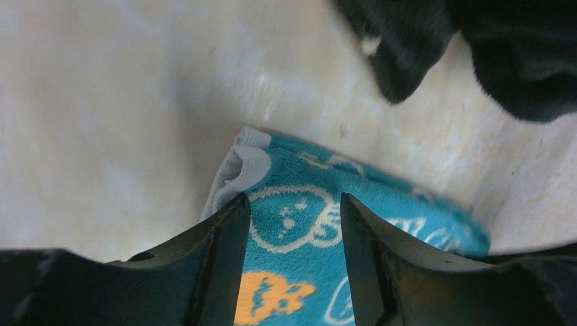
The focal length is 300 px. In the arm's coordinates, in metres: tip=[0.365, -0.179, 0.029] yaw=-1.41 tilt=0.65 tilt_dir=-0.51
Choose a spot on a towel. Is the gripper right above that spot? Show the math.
Towel: pixel (293, 176)
Spot straight below the gripper: (290, 197)
Error right in the picture: about 0.002 m
Error up in the picture: about 0.011 m
Picture right, in the arm's axes = (cos(yaw), sin(yaw)) = (cos(-1.41), sin(-1.41)) = (0.160, -0.987)
Picture up, in the arm's axes = (-sin(yaw), cos(yaw)) = (0.987, 0.160)
Move = error right * picture right + error up * picture up = 0.002 * (0.160, -0.987) + 0.011 * (0.987, 0.160) = (0.011, 0.000) m
Target = tip + move = (0.365, -0.179) + (0.011, 0.000) = (0.376, -0.179) m
Length of the move = sqrt(0.011^2 + 0.000^2) = 0.011 m
Lined up (within 0.02 m)? 0.011 < 0.02, so yes
